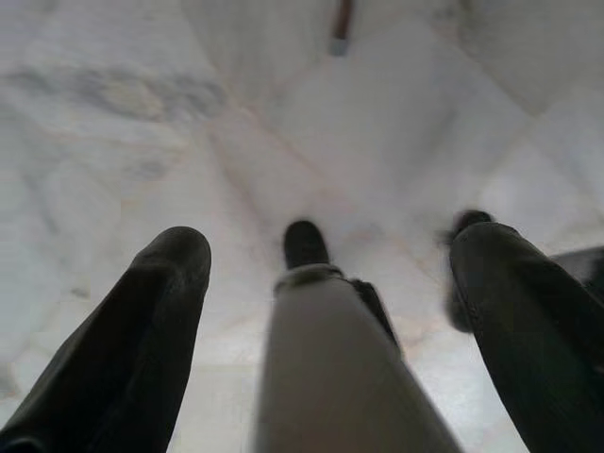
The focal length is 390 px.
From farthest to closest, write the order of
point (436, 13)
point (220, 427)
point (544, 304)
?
1. point (220, 427)
2. point (436, 13)
3. point (544, 304)

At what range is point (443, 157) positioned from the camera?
586mm

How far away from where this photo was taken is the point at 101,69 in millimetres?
601

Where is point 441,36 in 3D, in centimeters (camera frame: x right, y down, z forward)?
(20.0, -28.3, 57.2)

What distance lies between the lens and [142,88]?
600mm

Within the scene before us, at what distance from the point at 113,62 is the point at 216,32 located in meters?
0.17

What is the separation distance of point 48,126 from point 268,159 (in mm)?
361

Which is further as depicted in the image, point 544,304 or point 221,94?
point 221,94

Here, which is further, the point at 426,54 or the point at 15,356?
the point at 15,356

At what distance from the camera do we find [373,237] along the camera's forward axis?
60.0 cm

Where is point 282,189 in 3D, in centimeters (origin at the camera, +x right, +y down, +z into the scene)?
(-3.8, -5.7, 60.1)

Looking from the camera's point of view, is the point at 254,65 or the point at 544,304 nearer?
the point at 544,304

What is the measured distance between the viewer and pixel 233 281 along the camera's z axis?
0.62m

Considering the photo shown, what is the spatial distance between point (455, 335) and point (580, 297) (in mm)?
589

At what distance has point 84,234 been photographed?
622 mm

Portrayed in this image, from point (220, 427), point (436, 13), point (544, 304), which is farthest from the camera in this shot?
point (220, 427)

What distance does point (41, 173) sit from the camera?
619mm

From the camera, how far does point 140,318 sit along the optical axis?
66 mm

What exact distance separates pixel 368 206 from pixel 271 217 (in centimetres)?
15.3

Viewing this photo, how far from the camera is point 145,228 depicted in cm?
61.6

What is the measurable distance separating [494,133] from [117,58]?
1.955 ft

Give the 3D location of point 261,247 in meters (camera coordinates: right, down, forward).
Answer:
(-0.072, 0.035, 0.610)

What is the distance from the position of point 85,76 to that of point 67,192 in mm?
186
